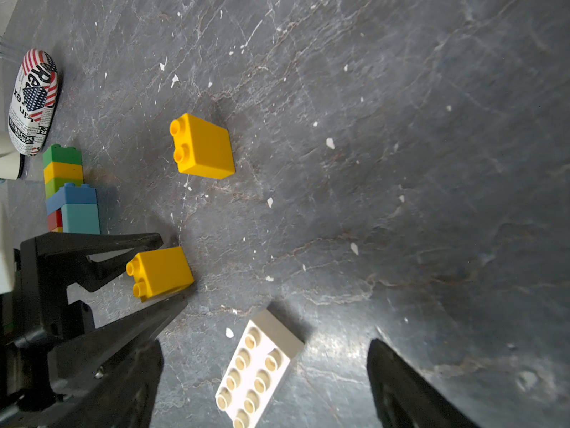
Best lateral move for the gripper to clear the yellow lego brick at (202, 155): right.
The horizontal direction the yellow lego brick at (202, 155) must move in the image to reach the small green brick at (67, 155) is left.
With the yellow lego brick at (202, 155) as reference, camera depth of the small green brick at (67, 155): farther.
